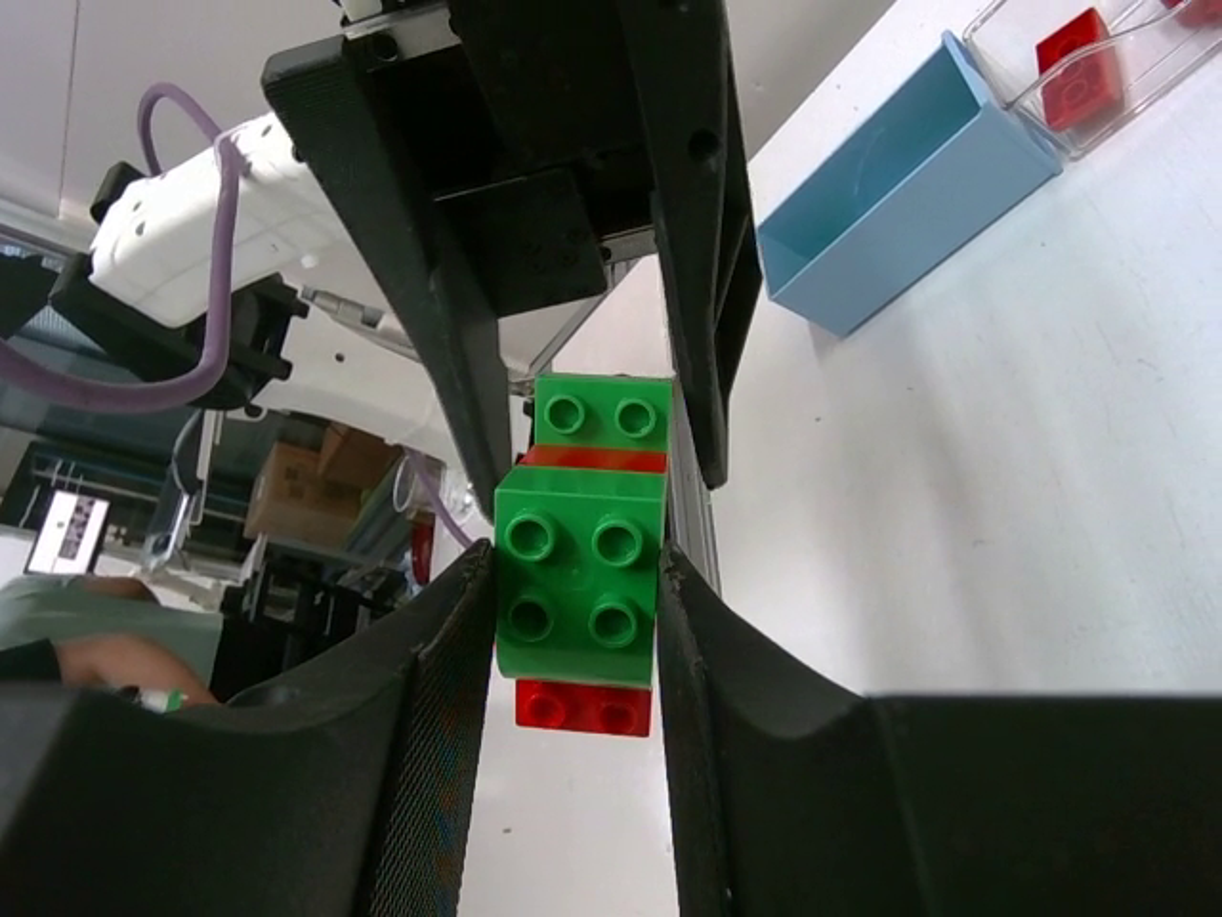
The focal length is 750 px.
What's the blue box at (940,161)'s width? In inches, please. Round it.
4 in
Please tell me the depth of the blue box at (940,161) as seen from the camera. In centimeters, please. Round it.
41 cm
